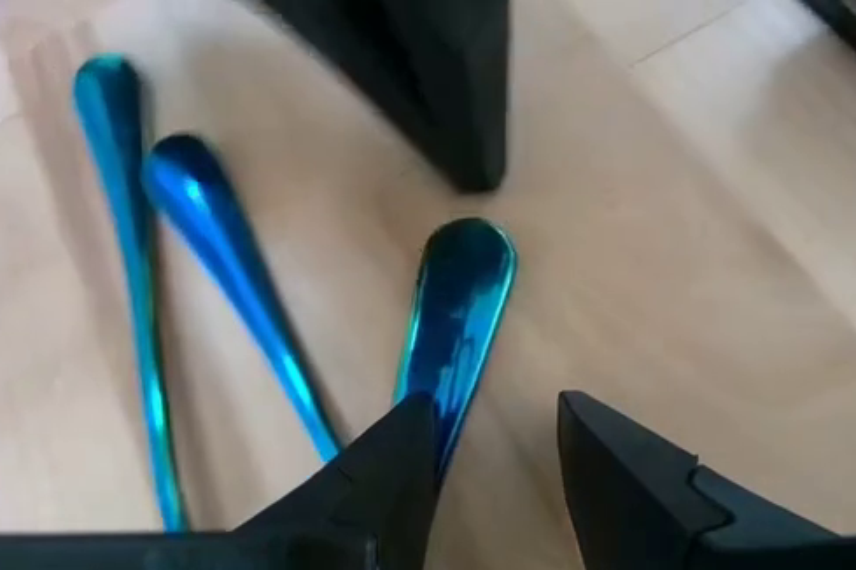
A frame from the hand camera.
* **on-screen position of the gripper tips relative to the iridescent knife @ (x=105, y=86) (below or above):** below
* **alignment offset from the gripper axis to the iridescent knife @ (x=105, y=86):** 0.10 m to the left, then 0.06 m up
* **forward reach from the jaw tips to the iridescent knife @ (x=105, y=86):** 0.07 m
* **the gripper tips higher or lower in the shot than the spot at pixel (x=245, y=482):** higher
